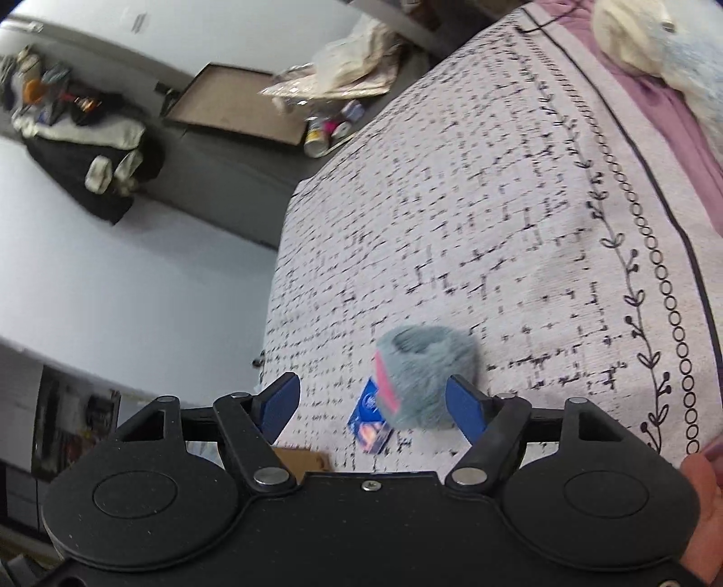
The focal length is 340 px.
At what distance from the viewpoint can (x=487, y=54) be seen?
14.46 inches

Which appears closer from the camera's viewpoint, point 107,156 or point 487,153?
point 487,153

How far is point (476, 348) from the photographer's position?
0.273 metres

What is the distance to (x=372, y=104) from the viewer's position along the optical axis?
69.0 centimetres

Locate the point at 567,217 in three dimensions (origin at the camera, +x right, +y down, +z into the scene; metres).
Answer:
(0.157, -0.064, 0.232)

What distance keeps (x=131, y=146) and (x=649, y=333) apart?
4.839 ft

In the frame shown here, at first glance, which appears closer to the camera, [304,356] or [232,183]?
[304,356]

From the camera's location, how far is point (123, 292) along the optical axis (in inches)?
47.38

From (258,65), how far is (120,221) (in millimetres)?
991

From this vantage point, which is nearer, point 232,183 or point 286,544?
point 286,544

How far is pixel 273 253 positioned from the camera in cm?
185.6

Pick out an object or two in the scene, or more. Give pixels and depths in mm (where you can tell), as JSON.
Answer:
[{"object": "cream plush", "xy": [641, 40]}, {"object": "grey fluffy toy", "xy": [427, 361], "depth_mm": 239}, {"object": "blue packet", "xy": [368, 420], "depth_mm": 338}]

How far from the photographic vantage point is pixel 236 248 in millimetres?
1687

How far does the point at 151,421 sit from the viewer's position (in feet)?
0.242

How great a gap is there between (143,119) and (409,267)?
1.313m

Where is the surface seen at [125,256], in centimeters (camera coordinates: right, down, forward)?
(-113.1, -19.0, 124.6)

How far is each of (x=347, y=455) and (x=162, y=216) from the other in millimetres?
1584

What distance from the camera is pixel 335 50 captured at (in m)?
0.697
